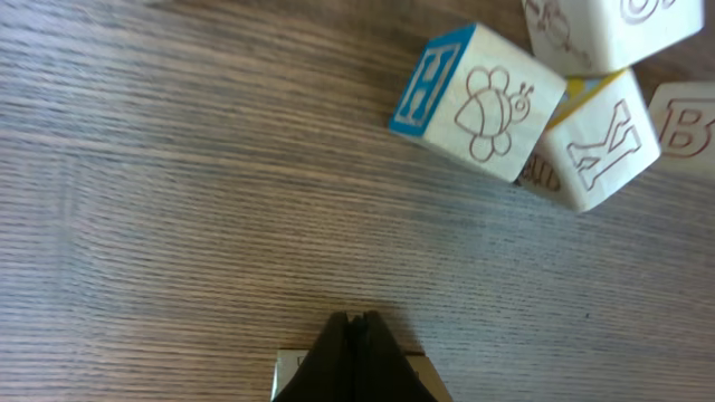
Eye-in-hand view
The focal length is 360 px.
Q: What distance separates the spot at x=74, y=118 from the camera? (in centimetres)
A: The depth is 10 cm.
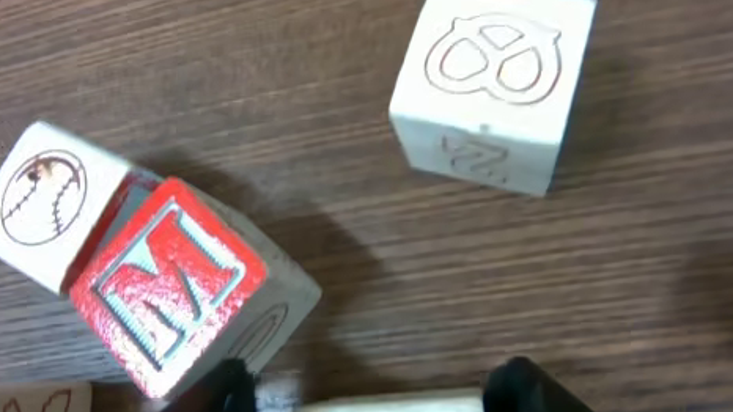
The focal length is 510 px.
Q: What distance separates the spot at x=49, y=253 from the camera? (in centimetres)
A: The depth is 10 cm.
